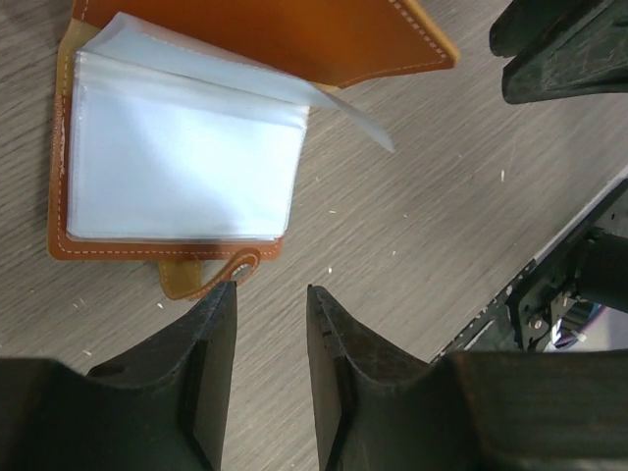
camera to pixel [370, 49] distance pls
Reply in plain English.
The distance from the camera to pixel [370, 49] is 5.6 inches.
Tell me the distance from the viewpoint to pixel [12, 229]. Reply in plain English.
The camera is separated from pixel [12, 229] by 5.5 inches.
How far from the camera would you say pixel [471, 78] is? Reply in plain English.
The depth of pixel [471, 78] is 10.5 inches.
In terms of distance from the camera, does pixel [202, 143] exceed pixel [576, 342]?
No.
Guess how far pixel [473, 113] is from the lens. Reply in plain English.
The camera sees pixel [473, 113] at a depth of 10.8 inches.
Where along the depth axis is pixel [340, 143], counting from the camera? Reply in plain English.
The z-distance from the camera to pixel [340, 143] is 8.6 inches.
